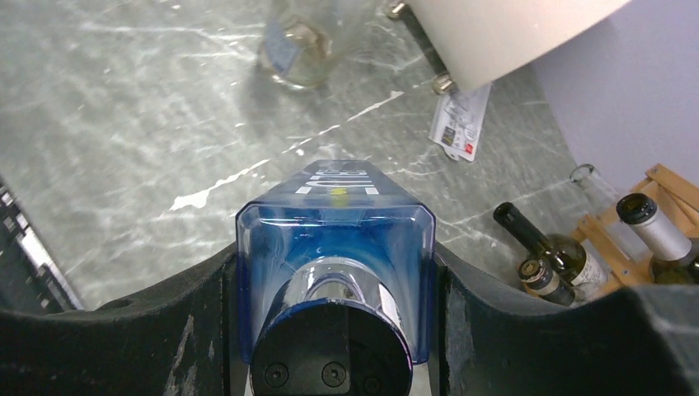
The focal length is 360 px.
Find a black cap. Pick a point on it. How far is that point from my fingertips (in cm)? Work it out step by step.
Where the fingertips would meet: at (342, 241), depth ~ 14.9 cm
Black cap: at (636, 208), depth ~ 31.4 cm
Forward = object depth - fingertip depth = 31.4 - 14.9 = 16.5 cm
Right of the fingertips ~ 25.5 cm
Down from the fingertips ~ -0.8 cm
Distance = sqrt(forward**2 + right**2 + down**2) = sqrt(16.5**2 + 25.5**2 + (-0.8)**2) = 30.4 cm
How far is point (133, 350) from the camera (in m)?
0.059
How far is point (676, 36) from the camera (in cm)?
46.3
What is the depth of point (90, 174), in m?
0.335
